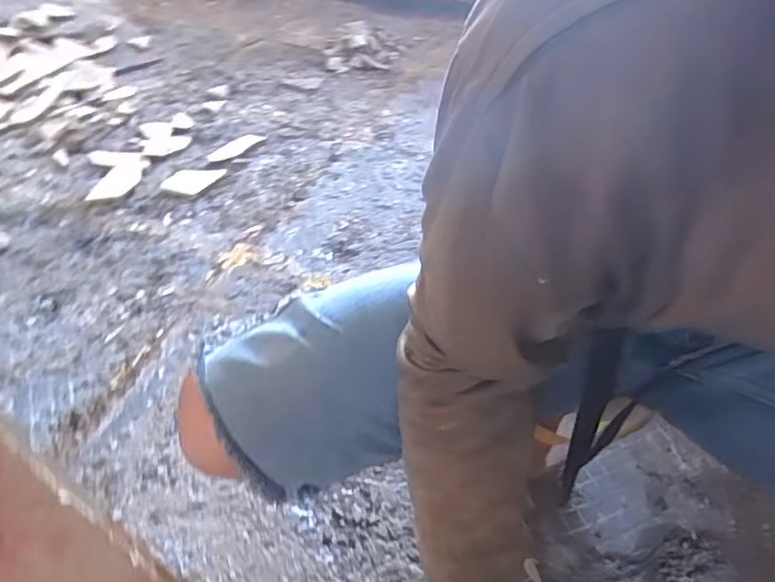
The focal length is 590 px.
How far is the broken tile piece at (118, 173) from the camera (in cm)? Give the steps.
Edge pixels: (89, 161), (150, 161)
Physical size ≈ 12.0 cm
Size in the image = 150 - 89 = 61 px
Distance = focal length × physical size / size in the image = 590 × 12.0 / 61 = 116.1 cm
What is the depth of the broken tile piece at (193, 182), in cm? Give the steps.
Edge pixels: (159, 187), (226, 170)
Physical size ≈ 13.8 cm
Size in the image = √((226 - 159)² + (187 - 170)²) = 69 px
Distance = focal length × physical size / size in the image = 590 × 13.8 / 69 = 118.0 cm
